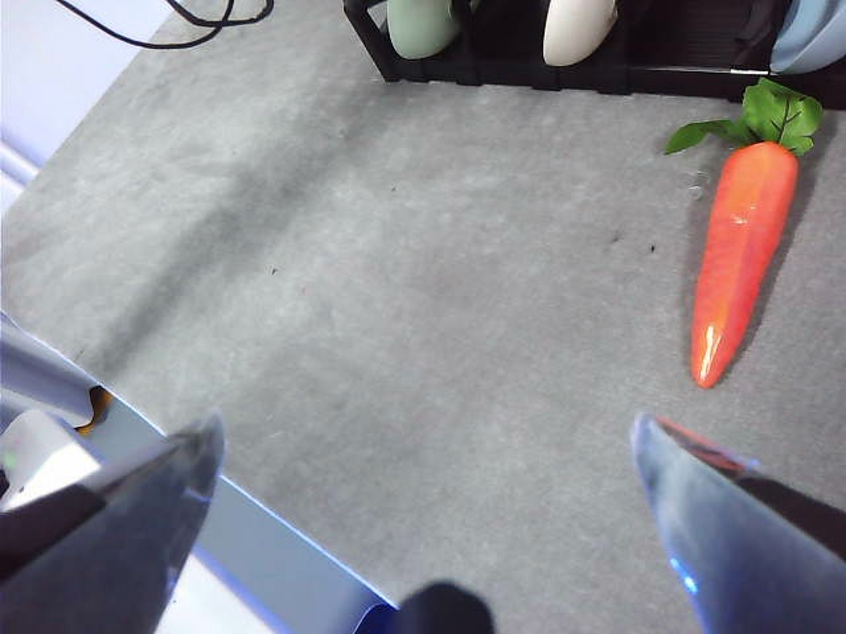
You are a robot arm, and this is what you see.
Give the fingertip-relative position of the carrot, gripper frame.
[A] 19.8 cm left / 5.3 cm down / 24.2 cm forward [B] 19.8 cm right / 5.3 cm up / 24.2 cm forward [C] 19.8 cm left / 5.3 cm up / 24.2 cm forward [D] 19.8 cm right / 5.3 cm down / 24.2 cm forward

[B]

